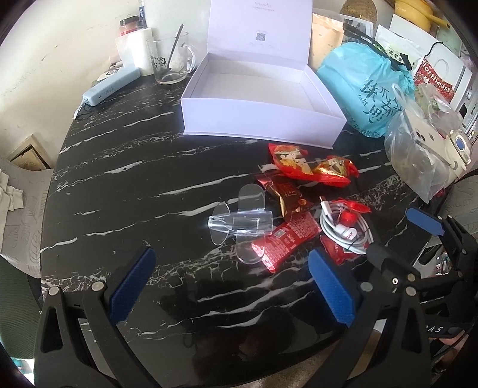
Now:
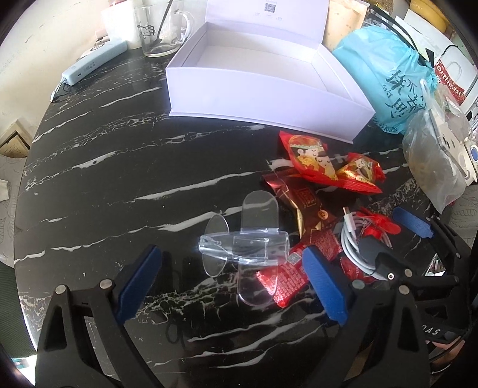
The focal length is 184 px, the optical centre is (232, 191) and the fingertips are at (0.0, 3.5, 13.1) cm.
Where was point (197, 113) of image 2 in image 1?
[205, 132]
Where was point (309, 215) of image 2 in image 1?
[290, 202]
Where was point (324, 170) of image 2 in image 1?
[301, 168]
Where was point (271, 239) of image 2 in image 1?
[261, 218]
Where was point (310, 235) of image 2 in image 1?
[291, 215]
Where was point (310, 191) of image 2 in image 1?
[291, 185]
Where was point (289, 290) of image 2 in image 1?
[277, 257]
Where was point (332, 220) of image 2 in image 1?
[310, 205]
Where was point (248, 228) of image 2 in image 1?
[243, 209]
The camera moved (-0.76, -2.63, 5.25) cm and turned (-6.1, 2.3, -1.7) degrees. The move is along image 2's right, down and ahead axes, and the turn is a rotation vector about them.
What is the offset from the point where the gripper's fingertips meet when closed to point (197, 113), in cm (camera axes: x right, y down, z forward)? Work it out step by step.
Same point in image 1: (205, 132)
Lens distortion: small
Without the rotation = (205, 132) rotated by (6.1, -2.3, 1.7) degrees = (198, 108)
Parallax in y = 108 − 113 = -5 px, too small to triangulate
Depth ≈ 17.9 cm
Right of the camera ≈ -3.7 cm
Down from the camera ≈ -8.3 cm
From the fingertips = (right, down, depth) − fingertips = (-3.7, -8.3, 17.9) − (0.0, 3.5, 13.1) = (-3.7, -11.8, 4.8) cm
Between the fingers? no
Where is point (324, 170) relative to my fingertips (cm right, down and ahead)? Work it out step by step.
Same point in image 1: (301, 168)
Lens distortion: too large to triangulate
Depth ≈ 14.0 cm
Right of the camera ≈ 7.7 cm
Down from the camera ≈ -1.8 cm
From the fingertips = (right, down, depth) − fingertips = (7.7, -1.8, 14.0) − (0.0, 3.5, 13.1) = (7.7, -5.3, 0.9) cm
Between the fingers? no
